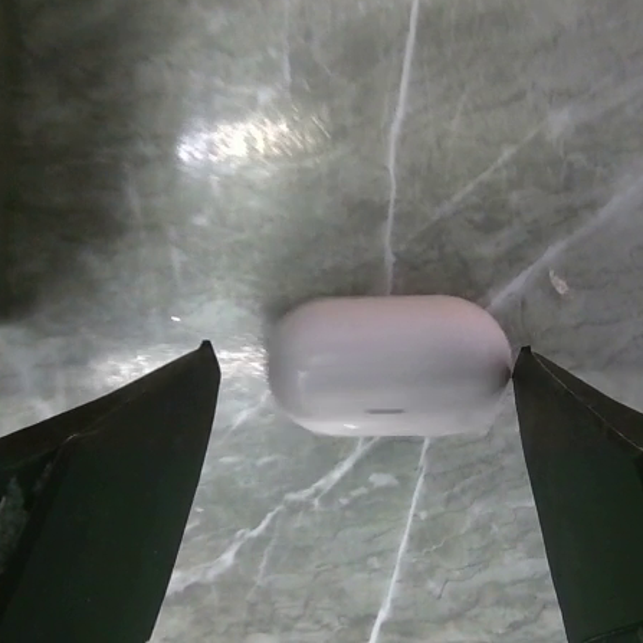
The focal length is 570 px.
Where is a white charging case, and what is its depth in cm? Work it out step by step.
Position in the image: (396, 366)
Edge pixels: (268, 366), (511, 366)
Size in the image = 511 − 268 = 243 px
True size ≈ 6.6 cm
Depth = focal length × true size / size in the image = 570 × 6.6 / 243 = 15.5 cm
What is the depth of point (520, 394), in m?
0.140
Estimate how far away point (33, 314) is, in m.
0.178
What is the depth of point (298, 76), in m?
0.150
